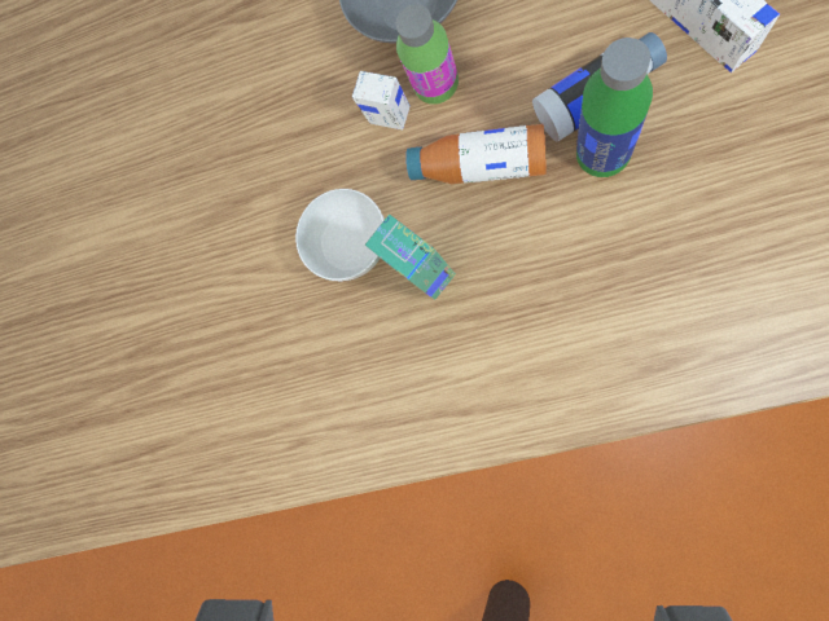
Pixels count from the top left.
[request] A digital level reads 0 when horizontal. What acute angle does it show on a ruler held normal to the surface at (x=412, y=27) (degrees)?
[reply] 90
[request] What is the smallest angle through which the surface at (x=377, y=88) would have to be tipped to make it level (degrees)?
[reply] 0
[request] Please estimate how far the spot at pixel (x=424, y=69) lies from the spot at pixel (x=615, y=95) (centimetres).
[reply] 18.2
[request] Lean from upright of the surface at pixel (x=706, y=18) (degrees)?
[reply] 0
